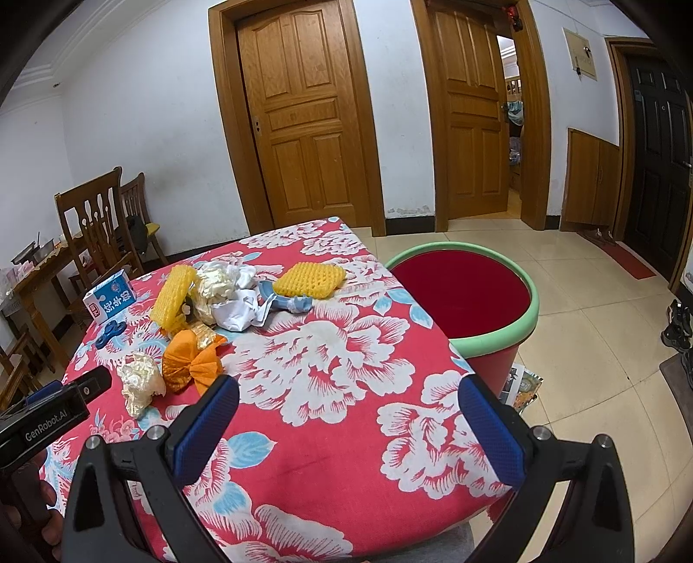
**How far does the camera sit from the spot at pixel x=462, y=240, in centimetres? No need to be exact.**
163 cm or so.

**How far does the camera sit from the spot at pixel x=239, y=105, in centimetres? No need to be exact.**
138 cm or so.

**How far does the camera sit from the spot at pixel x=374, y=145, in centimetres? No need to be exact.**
146 cm or so.

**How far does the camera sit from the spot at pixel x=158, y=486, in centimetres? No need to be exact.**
4 cm or so.

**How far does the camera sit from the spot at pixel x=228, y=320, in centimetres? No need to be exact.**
28 cm or so.

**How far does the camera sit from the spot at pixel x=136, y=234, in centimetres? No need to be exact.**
148 cm or so.

